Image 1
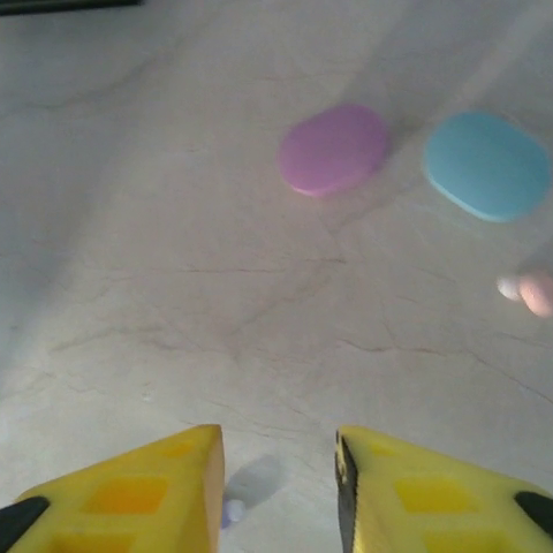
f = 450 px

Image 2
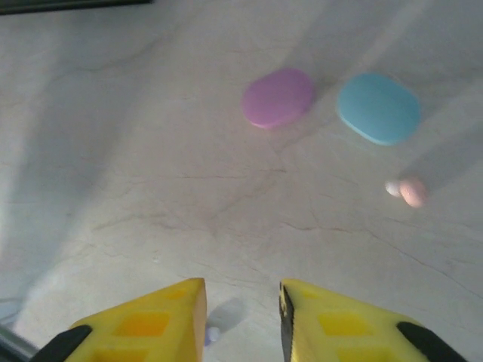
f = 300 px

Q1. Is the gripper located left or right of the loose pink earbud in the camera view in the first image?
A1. left

